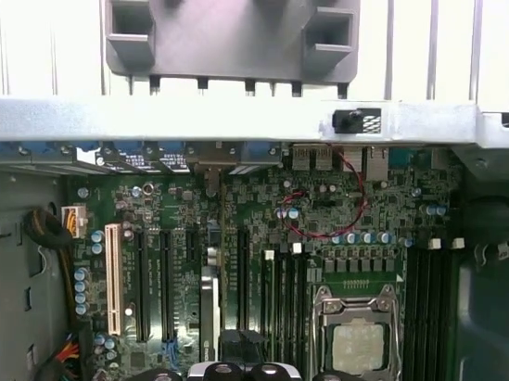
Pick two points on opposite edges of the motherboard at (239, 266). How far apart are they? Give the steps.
Real span ≈ 27.3 cm
Endpoints: (75, 267), (407, 266)
Span in pixels = √((407 - 75)² + (267 - 266)²) = 332 px
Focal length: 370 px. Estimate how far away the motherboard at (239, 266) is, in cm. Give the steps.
Depth = focal length · real span / span in pixels = 370 · 27.3 / 332 = 30.4 cm
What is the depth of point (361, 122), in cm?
14.4
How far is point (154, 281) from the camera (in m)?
0.294
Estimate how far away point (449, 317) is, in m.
0.310
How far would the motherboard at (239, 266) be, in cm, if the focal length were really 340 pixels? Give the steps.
Depth = focal length · real span / span in pixels = 340 · 27.3 / 332 = 28.0 cm
